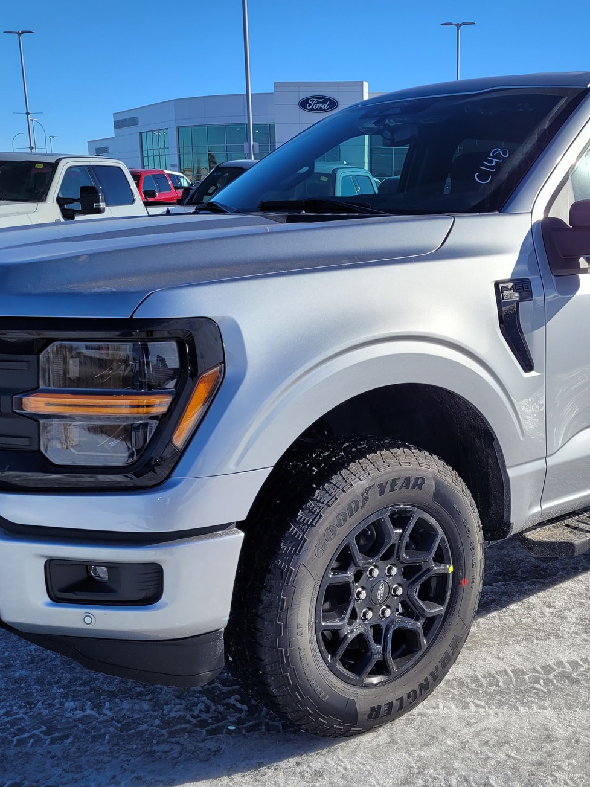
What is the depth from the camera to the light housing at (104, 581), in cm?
211.5
